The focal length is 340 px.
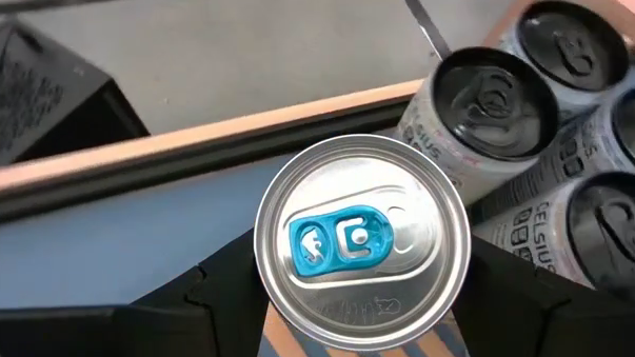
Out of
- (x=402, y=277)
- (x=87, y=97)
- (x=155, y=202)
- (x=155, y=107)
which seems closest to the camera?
(x=402, y=277)

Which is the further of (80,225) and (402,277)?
(80,225)

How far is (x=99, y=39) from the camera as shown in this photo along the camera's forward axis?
137.2 centimetres

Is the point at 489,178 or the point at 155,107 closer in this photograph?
the point at 489,178

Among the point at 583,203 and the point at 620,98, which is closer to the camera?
the point at 583,203

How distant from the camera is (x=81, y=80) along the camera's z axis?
61.3cm

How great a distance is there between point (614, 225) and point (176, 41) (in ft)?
5.157

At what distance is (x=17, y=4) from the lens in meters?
1.398

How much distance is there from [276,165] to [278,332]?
5.11 inches

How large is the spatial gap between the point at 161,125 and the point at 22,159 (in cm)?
72.0

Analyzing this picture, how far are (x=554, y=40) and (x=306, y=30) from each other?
1479 millimetres

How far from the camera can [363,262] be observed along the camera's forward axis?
83 mm

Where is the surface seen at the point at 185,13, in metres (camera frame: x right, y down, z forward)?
(-0.570, -0.717, 1.479)

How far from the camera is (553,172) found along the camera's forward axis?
0.160 meters

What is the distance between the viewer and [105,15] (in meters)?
1.427

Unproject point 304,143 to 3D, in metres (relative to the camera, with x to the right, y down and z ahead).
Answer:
(-0.011, -0.030, 0.297)

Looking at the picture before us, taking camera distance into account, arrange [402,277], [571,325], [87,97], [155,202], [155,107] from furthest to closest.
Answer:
[155,107], [87,97], [155,202], [402,277], [571,325]

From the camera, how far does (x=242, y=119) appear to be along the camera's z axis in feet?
0.977

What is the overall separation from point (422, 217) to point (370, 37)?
5.242 feet

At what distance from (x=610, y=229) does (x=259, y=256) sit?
0.131m

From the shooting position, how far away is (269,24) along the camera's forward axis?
4.916ft

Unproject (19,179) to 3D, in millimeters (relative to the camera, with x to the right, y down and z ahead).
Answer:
(-216, 1, 249)

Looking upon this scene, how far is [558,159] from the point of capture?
158mm
